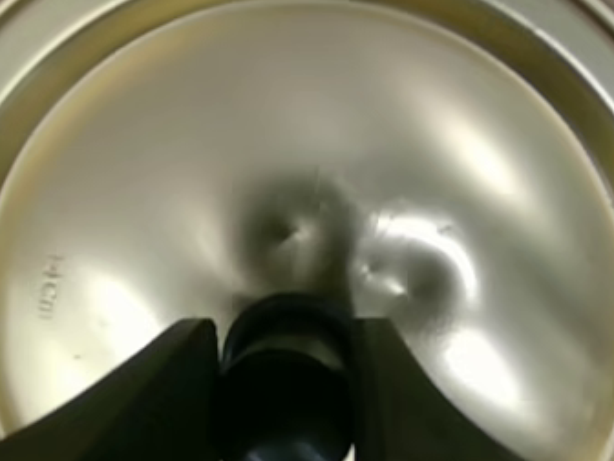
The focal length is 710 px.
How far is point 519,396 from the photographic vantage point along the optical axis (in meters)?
0.148

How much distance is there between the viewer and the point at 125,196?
0.495ft

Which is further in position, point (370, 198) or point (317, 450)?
point (370, 198)

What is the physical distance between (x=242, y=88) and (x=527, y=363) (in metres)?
0.082

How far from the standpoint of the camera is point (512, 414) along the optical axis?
14.8 cm

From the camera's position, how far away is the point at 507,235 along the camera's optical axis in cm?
14.3

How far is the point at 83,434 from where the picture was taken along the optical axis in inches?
3.30

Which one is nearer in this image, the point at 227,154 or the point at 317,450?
the point at 317,450

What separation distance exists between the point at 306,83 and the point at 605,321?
0.258 feet

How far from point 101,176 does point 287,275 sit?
0.144ft

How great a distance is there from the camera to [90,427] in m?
0.086

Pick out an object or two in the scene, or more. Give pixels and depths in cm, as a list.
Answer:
- knob [285,408]: 11.9 cm

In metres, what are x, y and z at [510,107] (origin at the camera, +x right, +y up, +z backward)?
(0.041, 0.025, -0.140)

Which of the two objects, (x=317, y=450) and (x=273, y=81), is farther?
(x=273, y=81)

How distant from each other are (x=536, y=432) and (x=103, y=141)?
0.108m

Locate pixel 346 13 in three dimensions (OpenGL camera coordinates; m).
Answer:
(0.008, 0.044, -0.141)

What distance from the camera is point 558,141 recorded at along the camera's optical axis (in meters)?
0.140

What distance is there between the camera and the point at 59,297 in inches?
6.13
